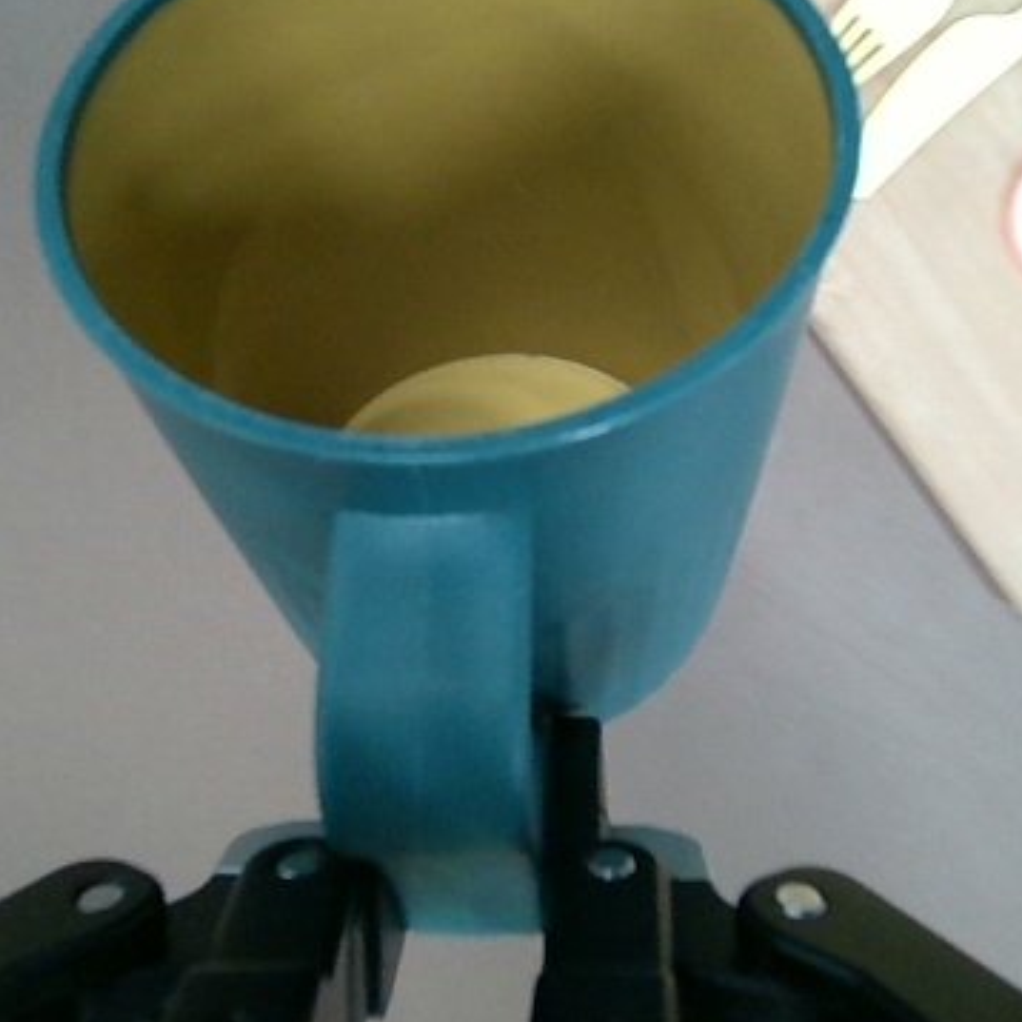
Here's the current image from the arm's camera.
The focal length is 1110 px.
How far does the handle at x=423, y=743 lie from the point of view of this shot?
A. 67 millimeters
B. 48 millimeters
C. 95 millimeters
C
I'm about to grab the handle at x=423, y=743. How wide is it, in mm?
18 millimeters
